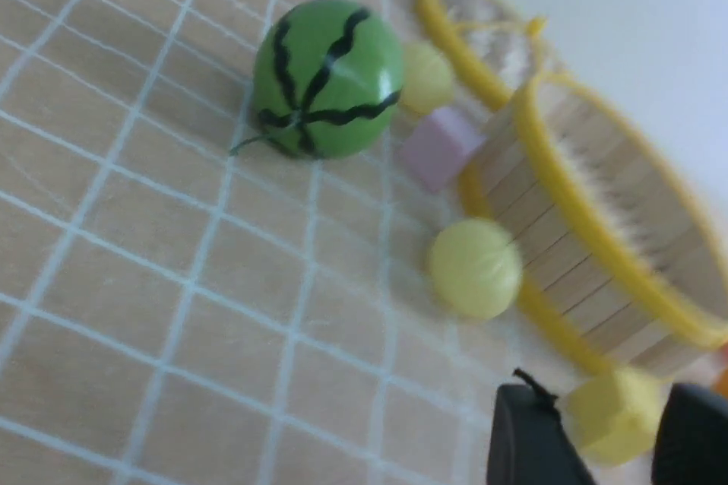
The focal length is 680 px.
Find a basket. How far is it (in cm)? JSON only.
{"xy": [628, 297], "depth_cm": 39.1}
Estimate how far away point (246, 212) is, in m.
0.308
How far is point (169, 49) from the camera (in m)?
0.351
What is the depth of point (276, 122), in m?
0.331
